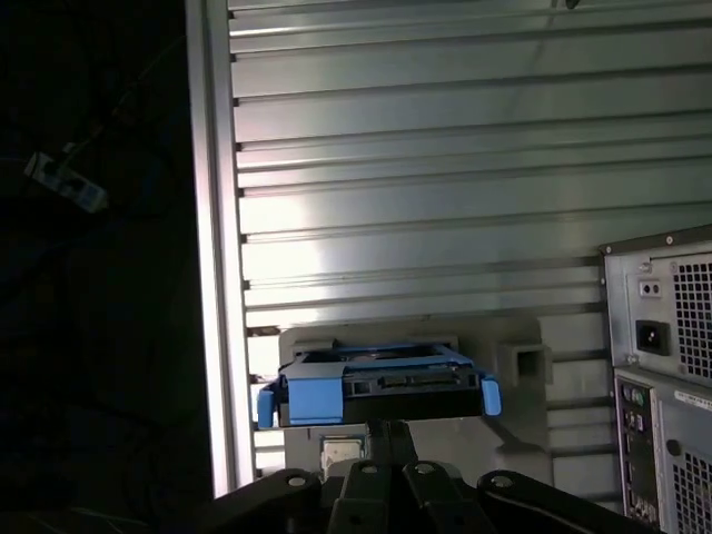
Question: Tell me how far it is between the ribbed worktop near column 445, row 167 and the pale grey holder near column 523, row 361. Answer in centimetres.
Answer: 17.3

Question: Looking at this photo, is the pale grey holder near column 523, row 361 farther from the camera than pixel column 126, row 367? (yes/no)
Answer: No

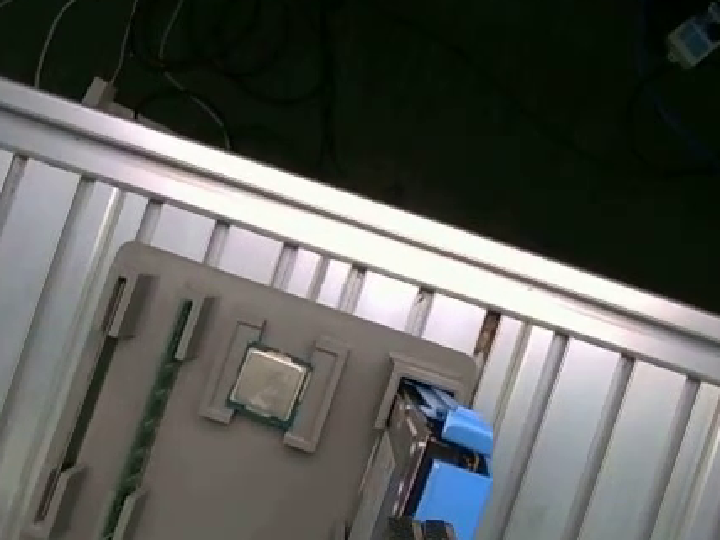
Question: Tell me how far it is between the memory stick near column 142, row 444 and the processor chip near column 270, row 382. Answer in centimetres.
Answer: 7.4

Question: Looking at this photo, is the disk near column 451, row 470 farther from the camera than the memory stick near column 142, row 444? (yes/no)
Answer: No

